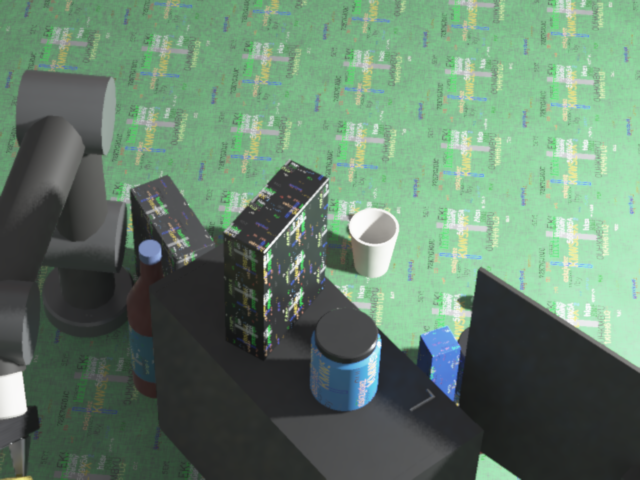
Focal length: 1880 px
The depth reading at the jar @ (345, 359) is 2.3 m.
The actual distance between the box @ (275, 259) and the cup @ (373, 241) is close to 0.7 m.
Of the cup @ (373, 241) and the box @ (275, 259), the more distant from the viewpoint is the cup.
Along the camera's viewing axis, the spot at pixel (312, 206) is 2.3 m out.
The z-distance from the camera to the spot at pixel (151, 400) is 2.8 m.
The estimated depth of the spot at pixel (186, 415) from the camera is 2.6 m.
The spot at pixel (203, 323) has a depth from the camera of 2.5 m.
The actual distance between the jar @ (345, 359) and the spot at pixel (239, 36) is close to 1.1 m.
